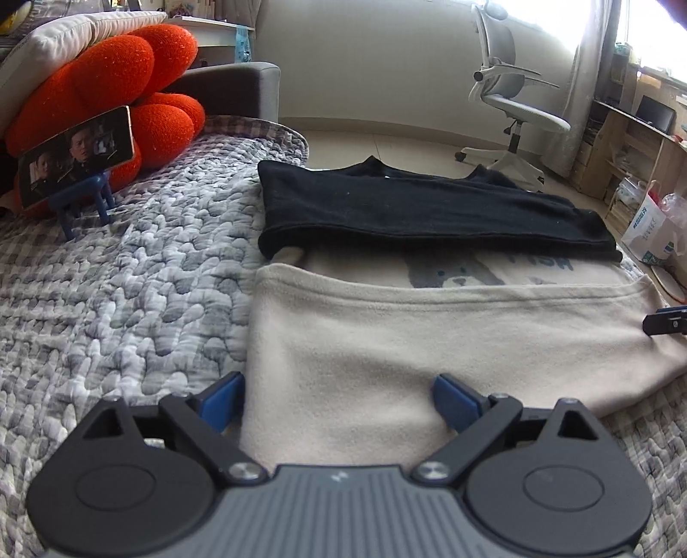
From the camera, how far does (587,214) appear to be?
291 millimetres

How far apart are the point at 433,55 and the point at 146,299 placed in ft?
7.137

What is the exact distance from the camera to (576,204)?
1.499 metres

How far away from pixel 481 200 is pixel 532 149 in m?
2.270

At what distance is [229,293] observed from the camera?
19.7 centimetres

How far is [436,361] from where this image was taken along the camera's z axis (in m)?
0.160

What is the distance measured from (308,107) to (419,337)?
2087mm

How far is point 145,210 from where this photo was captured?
271mm

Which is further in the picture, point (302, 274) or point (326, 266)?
point (326, 266)

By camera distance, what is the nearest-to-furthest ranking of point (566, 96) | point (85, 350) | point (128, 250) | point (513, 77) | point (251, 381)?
point (251, 381) < point (85, 350) < point (128, 250) < point (513, 77) < point (566, 96)

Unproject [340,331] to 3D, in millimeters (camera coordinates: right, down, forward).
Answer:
(1, 15, 167)

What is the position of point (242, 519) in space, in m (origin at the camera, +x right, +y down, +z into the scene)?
(-0.017, 0.038, 0.045)

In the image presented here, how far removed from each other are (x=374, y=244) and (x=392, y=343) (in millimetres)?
87

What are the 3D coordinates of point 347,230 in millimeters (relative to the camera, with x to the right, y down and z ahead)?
(6, -49, 215)

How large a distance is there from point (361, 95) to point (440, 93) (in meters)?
0.521

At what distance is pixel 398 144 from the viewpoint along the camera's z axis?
70.51 inches

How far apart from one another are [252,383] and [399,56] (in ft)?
7.061

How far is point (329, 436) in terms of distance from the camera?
0.129 meters

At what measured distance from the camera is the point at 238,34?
3.740 feet

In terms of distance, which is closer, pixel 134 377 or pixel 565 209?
pixel 134 377

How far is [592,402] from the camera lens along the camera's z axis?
145 mm

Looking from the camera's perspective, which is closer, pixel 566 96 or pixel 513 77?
pixel 513 77

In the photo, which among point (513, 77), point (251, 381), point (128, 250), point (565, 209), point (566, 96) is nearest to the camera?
point (251, 381)
